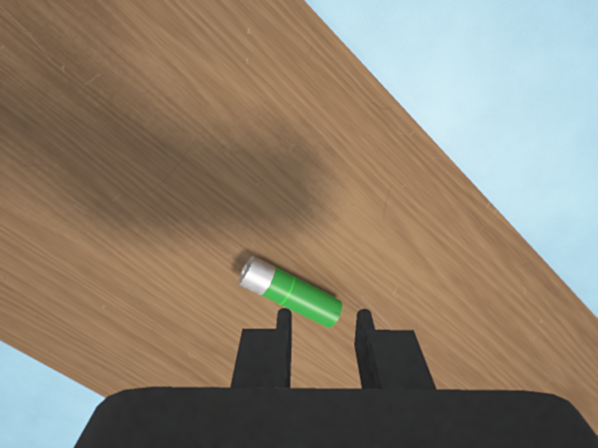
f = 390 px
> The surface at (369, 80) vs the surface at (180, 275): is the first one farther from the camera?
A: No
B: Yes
A
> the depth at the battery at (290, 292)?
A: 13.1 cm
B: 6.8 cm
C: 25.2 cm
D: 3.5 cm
C
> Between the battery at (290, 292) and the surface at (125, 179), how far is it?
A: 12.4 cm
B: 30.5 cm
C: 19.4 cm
A
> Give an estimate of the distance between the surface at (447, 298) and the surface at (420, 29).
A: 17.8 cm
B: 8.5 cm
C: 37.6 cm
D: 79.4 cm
A
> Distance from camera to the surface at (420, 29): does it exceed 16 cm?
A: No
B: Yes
B
